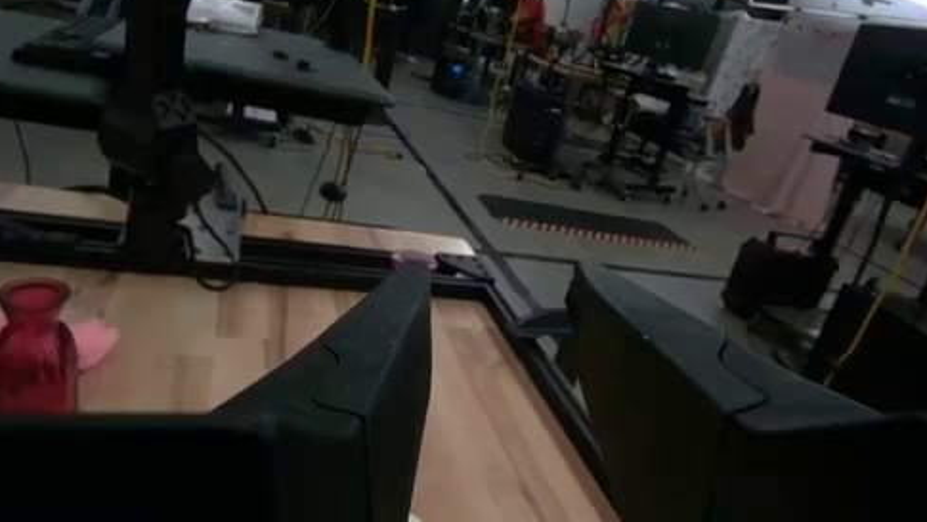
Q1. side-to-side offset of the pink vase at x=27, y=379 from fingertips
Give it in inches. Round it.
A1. 9 in left

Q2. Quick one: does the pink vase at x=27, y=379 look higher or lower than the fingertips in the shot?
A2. lower

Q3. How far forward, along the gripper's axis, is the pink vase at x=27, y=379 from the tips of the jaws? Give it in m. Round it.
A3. 0.18 m

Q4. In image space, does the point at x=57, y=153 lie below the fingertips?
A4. no

